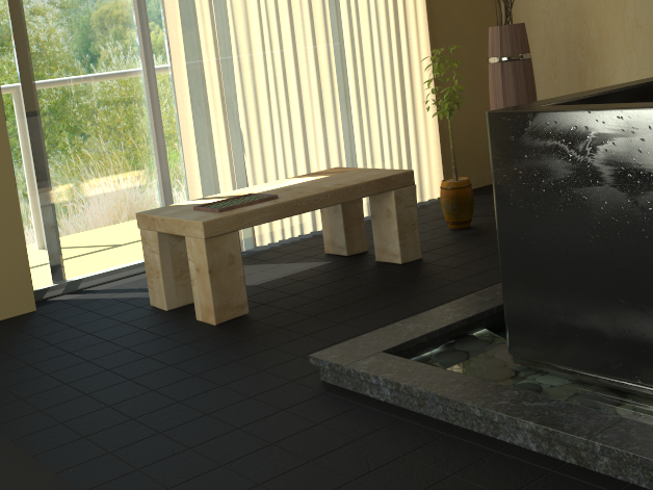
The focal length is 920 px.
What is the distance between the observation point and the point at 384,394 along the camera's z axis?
2598mm

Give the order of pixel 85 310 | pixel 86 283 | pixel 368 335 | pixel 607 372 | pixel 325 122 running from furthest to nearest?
pixel 325 122
pixel 86 283
pixel 85 310
pixel 368 335
pixel 607 372

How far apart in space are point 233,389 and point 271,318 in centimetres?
71

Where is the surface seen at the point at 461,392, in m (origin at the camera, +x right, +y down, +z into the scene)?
(0.34, 0.37, 2.40)

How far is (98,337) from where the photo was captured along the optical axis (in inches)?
138

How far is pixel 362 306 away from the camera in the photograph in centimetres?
353

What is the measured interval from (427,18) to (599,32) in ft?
3.18

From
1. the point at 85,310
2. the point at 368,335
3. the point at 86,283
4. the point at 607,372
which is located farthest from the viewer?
the point at 86,283

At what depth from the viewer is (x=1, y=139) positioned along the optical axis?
3.82 m

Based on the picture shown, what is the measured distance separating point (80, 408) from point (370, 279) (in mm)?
1496

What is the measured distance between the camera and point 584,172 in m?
2.38

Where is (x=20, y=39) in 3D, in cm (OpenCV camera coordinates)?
(-137, -92, 400)

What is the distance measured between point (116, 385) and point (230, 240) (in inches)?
30.6

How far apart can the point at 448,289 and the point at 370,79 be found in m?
1.82

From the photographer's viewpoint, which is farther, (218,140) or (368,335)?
(218,140)

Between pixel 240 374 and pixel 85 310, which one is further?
pixel 85 310

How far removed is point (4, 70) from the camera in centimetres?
397

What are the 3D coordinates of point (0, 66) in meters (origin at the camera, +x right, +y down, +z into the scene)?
(-1.44, -0.79, 3.95)

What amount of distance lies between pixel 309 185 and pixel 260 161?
30.0 inches

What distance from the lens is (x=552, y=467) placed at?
2.14 m

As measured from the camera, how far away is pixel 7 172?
3.85 meters

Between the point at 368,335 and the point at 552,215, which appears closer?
the point at 552,215

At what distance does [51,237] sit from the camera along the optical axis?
419cm
